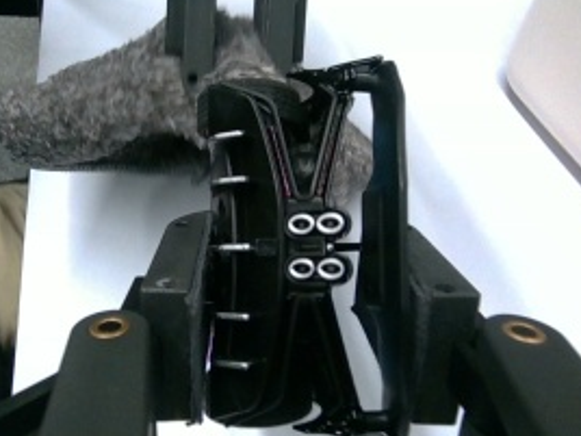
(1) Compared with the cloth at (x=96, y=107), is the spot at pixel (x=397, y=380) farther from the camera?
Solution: no
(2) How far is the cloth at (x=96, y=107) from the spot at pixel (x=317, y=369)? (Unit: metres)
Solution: 0.110 metres
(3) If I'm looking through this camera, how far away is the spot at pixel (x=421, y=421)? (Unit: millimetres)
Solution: The camera is 79 millimetres from the spot at pixel (x=421, y=421).
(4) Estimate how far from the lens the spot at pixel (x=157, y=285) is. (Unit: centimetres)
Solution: That's 7.1 centimetres.
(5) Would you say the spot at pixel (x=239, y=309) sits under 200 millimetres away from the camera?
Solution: yes
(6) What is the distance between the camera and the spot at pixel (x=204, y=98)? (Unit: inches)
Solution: Approximately 4.1 inches.
